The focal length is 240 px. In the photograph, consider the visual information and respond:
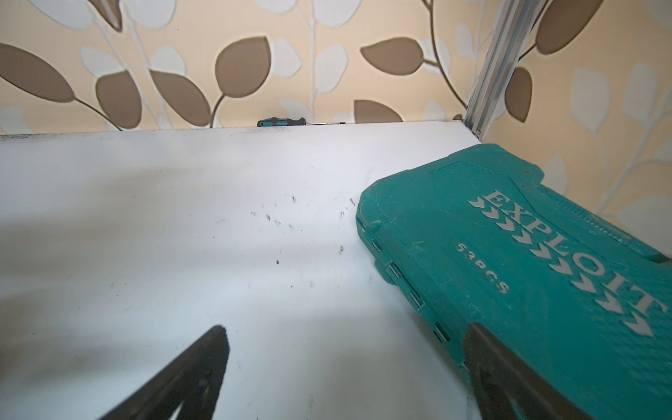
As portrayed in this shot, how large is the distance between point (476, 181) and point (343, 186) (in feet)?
0.501

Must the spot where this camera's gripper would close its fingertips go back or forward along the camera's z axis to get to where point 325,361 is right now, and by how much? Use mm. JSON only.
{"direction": "forward", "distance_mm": 75}

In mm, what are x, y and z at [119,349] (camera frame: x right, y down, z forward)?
(-164, 99, 173)

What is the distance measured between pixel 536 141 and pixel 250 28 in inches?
18.15

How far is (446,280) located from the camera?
15.7 cm

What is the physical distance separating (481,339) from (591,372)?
9.8 cm

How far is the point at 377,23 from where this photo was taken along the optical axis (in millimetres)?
385

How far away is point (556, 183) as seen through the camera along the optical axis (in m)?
0.321

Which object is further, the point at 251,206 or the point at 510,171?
the point at 251,206

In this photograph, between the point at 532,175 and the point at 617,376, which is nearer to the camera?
the point at 617,376

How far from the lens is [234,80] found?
0.402m

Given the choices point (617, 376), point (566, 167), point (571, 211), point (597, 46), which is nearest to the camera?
point (617, 376)

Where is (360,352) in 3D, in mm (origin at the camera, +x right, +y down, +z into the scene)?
(14, 102, 175)

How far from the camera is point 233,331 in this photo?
0.601 feet

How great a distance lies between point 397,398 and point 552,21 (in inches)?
17.79

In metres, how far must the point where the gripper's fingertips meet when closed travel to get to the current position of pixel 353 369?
0.093

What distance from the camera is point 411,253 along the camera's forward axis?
171 millimetres

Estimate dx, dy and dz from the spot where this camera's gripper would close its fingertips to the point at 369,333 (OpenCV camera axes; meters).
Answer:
(0.021, 0.043, 0.089)

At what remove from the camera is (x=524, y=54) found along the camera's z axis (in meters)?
0.356

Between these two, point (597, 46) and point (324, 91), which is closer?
point (597, 46)

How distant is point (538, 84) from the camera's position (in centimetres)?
33.7

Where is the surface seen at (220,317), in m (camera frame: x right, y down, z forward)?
(-0.098, 0.085, 0.190)

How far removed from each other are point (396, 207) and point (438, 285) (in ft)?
0.225

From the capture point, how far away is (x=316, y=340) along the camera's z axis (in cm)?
18.0

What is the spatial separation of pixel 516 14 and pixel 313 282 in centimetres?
45.7

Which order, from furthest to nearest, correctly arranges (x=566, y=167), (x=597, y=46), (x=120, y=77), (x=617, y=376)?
1. (x=120, y=77)
2. (x=566, y=167)
3. (x=597, y=46)
4. (x=617, y=376)

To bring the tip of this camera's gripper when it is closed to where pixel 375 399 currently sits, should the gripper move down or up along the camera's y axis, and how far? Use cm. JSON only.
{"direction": "down", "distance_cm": 6.9}
